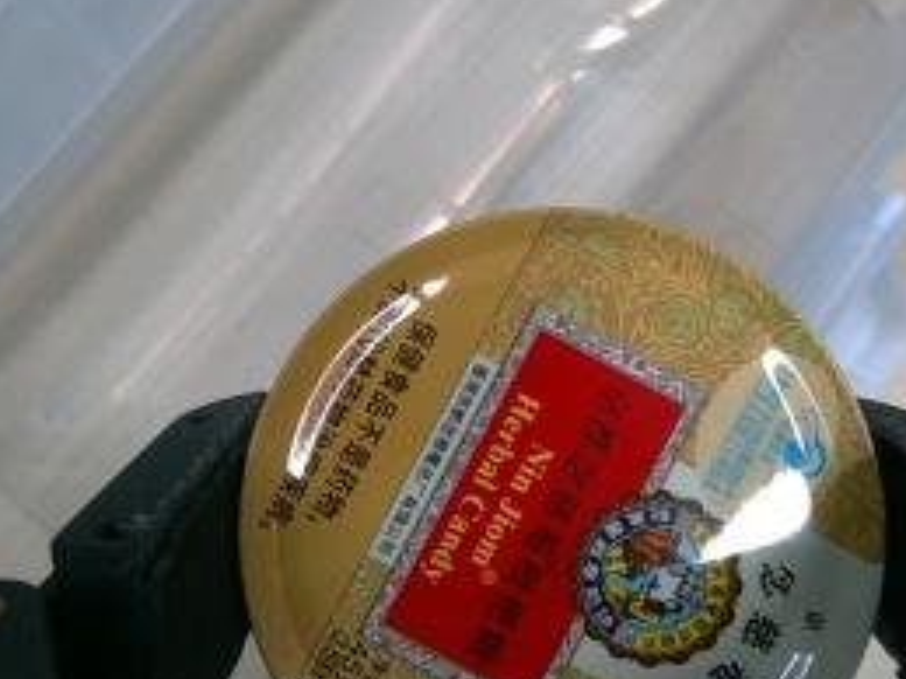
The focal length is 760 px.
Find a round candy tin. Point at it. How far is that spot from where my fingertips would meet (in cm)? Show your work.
Where the fingertips would meet: pixel (548, 435), depth ~ 11.2 cm
Round candy tin: pixel (564, 488), depth ~ 7.7 cm
Forward = object depth - fingertip depth = 7.7 - 11.2 = -3.5 cm
Right of the fingertips ~ -0.2 cm
Down from the fingertips ~ 0.3 cm
Total distance = sqrt(forward**2 + right**2 + down**2) = sqrt((-3.5)**2 + (-0.2)**2 + 0.3**2) = 3.5 cm
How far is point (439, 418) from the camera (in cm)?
7.8
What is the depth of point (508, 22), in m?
0.258
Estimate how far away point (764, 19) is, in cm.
25.5
